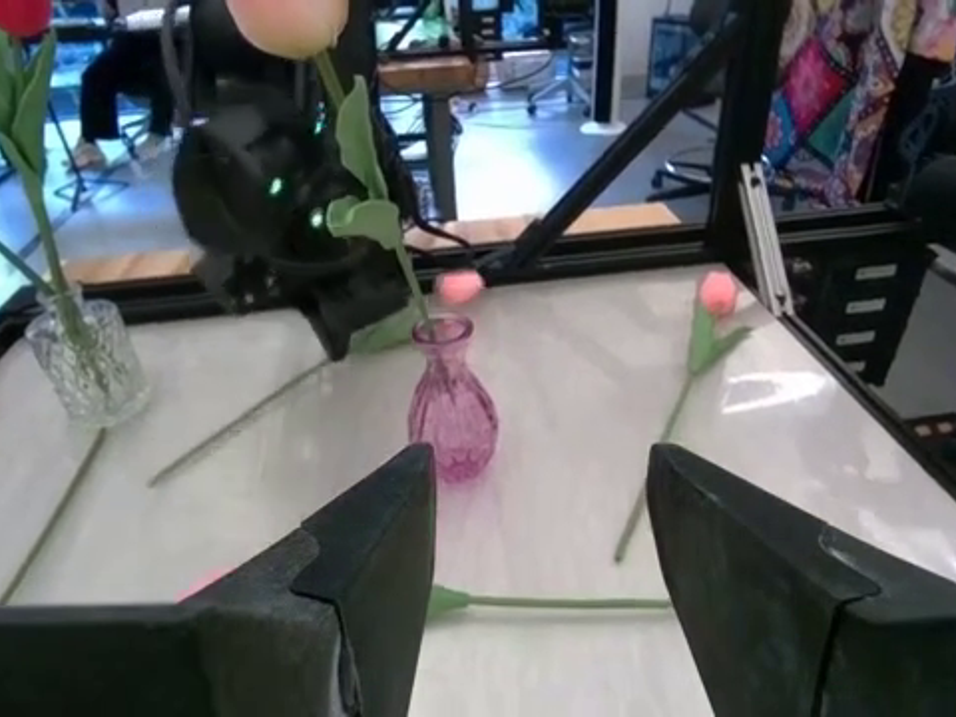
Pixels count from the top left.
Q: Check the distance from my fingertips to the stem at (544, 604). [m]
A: About 0.267 m
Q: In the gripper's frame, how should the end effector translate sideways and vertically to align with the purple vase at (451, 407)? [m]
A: 0.030 m left, 0.103 m down
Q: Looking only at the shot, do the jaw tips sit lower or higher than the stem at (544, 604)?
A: Higher
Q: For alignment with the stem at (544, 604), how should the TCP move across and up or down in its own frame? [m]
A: 0.023 m right, 0.187 m down
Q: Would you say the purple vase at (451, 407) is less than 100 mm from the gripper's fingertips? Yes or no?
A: No
